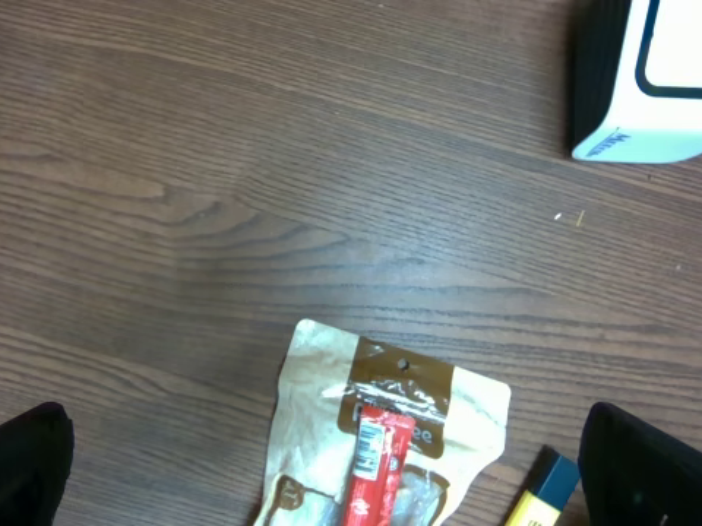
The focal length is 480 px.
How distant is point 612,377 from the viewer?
0.345 metres

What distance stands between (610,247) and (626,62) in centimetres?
12.7

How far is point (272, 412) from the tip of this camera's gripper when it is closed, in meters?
0.241

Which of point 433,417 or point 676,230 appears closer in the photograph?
point 433,417

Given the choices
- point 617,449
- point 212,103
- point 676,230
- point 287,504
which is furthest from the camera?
point 676,230

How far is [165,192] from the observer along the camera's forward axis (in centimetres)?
32.1

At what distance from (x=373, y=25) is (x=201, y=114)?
0.454ft

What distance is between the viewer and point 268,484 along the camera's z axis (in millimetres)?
311

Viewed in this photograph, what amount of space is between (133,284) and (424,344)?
20.5 cm

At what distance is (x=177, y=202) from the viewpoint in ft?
1.054

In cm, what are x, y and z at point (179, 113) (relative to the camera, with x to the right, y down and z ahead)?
(-12.0, -10.5, 32.4)

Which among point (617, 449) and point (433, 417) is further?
point (433, 417)

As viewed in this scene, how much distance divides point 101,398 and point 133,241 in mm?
109

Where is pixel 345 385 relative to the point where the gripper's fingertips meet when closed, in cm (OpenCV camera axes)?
(0.3, 4.6, 21.6)

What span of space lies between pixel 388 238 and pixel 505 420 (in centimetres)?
14.9

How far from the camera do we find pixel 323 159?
332 millimetres

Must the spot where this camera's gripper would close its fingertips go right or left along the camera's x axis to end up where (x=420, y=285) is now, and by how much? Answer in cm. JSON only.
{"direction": "right", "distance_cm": 5.5}

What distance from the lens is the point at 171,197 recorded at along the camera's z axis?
1.053ft

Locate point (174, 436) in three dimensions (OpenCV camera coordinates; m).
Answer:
(-0.120, 0.118, 0.314)

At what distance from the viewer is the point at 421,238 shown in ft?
1.104

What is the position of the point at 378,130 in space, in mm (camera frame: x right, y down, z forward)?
(18, -93, 337)

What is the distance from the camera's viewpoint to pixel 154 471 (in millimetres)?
312

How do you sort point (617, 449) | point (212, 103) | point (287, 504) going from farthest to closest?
point (212, 103) > point (287, 504) > point (617, 449)

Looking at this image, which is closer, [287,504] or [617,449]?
[617,449]

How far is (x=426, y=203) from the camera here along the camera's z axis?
13.30 inches

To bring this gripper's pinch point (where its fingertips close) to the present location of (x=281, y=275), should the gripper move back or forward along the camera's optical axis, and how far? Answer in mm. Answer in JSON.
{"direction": "forward", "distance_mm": 231}

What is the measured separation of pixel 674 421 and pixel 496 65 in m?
0.284
